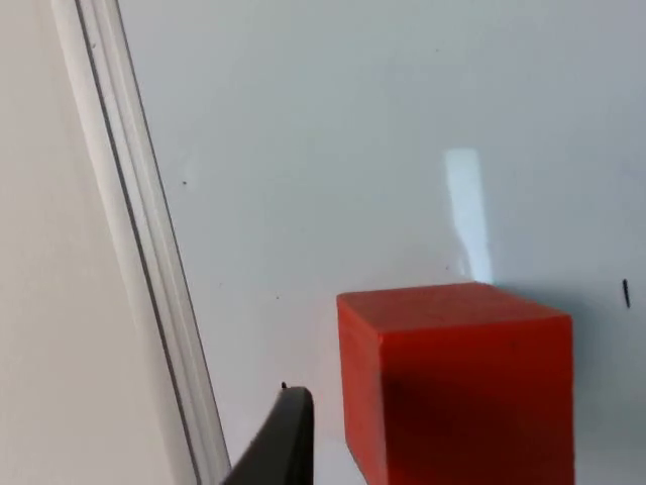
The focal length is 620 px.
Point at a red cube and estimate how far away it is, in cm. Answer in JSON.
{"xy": [454, 380], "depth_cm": 15.4}
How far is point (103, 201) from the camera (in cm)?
18.3
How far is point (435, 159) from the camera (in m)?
0.20
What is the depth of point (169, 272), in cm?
18.8
